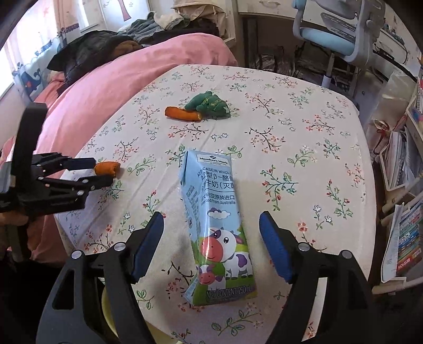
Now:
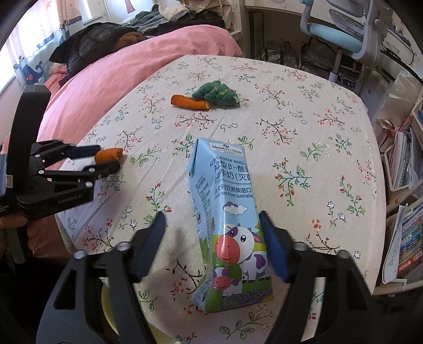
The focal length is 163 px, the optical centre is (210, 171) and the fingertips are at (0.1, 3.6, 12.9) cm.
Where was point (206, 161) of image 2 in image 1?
[195, 171]
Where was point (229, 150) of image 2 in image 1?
[216, 161]
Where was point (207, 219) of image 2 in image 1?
[197, 224]
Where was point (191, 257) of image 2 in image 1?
[184, 259]
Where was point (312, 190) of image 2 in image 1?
[299, 195]
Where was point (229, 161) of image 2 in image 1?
[215, 172]
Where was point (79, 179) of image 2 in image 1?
[73, 187]
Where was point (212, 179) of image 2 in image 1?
[200, 187]
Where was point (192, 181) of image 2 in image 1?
[184, 189]
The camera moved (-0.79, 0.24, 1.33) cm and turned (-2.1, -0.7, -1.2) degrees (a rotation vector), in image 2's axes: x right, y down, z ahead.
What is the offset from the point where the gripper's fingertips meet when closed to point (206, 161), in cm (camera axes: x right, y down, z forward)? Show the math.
Same point in image 1: (195, 171)
Lens distortion: small
Without the rotation = (195, 171) rotated by (2.1, 0.7, 1.2) degrees = (197, 165)
Shift in x = 197 - 206 = -9 px, too small to triangulate
Depth: about 11.6 cm
Right of the camera = (x - centre x) * depth / focal length = (206 - 210) * 11.6 / 163 = -0.3 cm
Down from the camera = (y - centre y) * depth / focal length = (161 - 171) * 11.6 / 163 = -0.7 cm
From the fingertips = (right, down, depth) - fingertips = (-0.3, -0.7, 11.6) - (0.1, 3.6, 12.9) = (-0.4, -4.3, -1.3) cm
If I closed now, would that point be between the fingertips? no
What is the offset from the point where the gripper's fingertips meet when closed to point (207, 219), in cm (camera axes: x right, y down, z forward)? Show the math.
Same point in image 1: (197, 224)
Lens distortion: small
Without the rotation = (197, 224) rotated by (2.1, 0.7, 1.2) degrees = (198, 217)
Shift in x = 198 - 207 = -9 px, too small to triangulate
Depth: about 11.3 cm
Right of the camera = (x - centre x) * depth / focal length = (207 - 210) * 11.3 / 163 = -0.2 cm
Down from the camera = (y - centre y) * depth / focal length = (219 - 171) * 11.3 / 163 = 3.3 cm
From the fingertips = (right, down, depth) - fingertips = (-0.2, 3.3, 11.3) - (0.1, 3.6, 12.9) = (-0.3, -0.3, -1.6) cm
If I closed now, would that point be between the fingertips? yes
